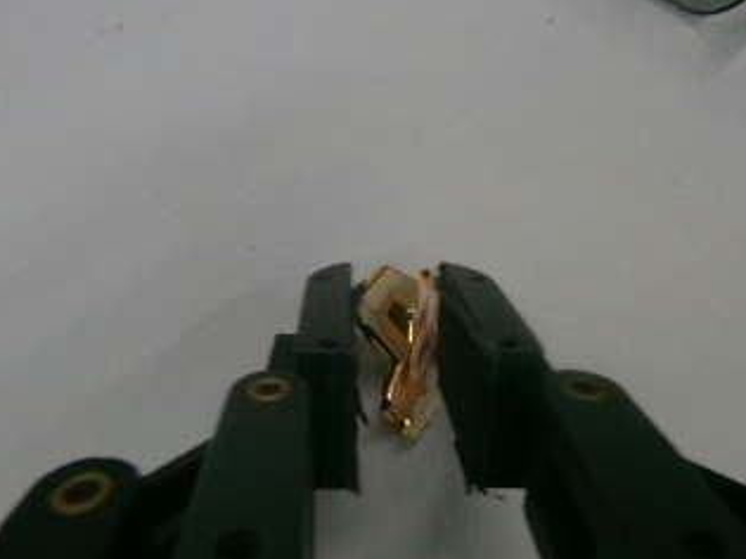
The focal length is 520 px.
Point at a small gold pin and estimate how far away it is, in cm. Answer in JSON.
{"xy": [399, 309], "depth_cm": 9.9}
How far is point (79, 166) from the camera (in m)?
0.139
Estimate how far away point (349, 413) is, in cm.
7.6
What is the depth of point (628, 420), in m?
0.064
